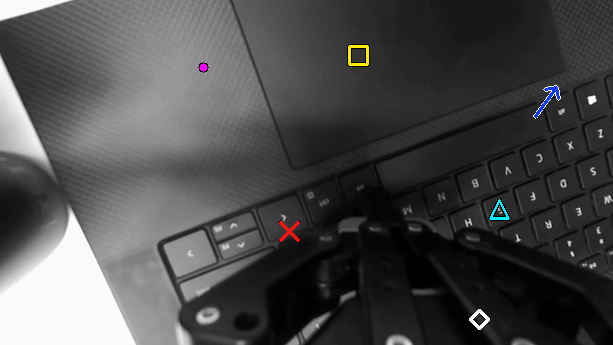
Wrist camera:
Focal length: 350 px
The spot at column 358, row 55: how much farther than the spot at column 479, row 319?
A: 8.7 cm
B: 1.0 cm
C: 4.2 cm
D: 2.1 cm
A
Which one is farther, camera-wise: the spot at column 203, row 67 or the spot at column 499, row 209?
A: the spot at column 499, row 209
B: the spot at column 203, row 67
A
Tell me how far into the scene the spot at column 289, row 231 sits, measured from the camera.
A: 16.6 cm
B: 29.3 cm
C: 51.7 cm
A
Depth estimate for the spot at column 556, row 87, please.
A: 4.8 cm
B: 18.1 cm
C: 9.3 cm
B
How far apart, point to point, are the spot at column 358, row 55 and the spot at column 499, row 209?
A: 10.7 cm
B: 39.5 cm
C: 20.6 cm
A
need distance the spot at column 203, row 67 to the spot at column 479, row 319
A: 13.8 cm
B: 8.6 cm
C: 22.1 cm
A
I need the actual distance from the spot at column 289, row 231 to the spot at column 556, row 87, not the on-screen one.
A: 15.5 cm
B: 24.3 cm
A
